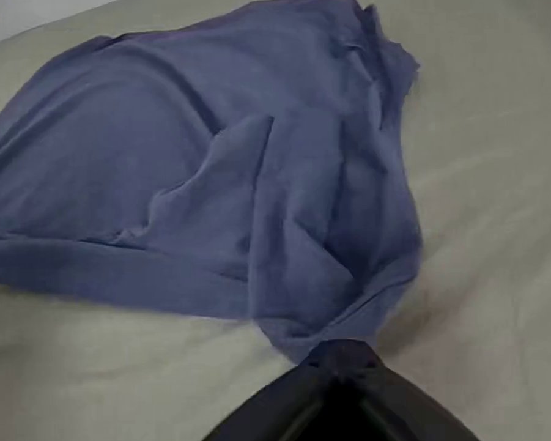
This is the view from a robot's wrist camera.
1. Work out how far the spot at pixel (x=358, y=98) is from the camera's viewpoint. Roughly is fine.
about 0.29 m
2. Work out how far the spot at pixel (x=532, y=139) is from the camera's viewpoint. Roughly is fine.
about 0.24 m
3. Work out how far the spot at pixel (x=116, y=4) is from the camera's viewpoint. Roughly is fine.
about 0.84 m
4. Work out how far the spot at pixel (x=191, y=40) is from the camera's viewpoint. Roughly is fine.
about 0.42 m
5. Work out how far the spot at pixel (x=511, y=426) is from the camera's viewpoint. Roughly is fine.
about 0.14 m
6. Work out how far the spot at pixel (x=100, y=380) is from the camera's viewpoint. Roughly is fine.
about 0.20 m
